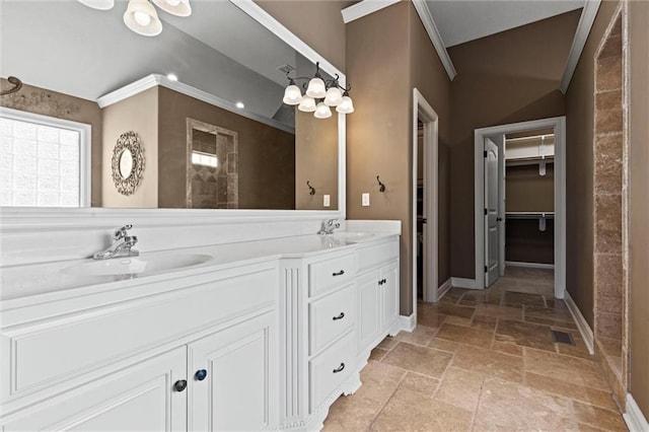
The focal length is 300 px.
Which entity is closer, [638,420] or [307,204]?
[638,420]

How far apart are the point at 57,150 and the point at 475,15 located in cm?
422

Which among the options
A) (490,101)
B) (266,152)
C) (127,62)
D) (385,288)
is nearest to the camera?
(127,62)

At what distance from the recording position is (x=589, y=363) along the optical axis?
6.86 feet

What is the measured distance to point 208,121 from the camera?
65.2 inches

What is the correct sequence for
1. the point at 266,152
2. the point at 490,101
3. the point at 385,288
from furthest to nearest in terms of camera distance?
1. the point at 490,101
2. the point at 385,288
3. the point at 266,152

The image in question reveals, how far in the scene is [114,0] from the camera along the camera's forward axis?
1262 millimetres

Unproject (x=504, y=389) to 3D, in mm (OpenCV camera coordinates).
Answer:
(1067, 1031, 1793)

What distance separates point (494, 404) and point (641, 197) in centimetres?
127

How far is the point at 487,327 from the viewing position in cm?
274

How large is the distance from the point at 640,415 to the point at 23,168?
2.70 m

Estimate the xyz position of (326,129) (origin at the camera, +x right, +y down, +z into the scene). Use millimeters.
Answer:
(13, -760, 2652)

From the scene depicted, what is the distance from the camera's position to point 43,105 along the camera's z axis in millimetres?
1097

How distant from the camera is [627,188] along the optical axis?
1.55 metres

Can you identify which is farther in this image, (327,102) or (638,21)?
(327,102)

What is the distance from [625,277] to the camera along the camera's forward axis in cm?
157

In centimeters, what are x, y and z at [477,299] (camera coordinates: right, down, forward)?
(179, 98, 355)

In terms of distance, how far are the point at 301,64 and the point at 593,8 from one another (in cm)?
209

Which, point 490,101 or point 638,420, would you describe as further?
point 490,101

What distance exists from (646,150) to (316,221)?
75.6 inches

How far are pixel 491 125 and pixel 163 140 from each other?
154 inches

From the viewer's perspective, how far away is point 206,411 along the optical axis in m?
1.03

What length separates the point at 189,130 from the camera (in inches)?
61.2
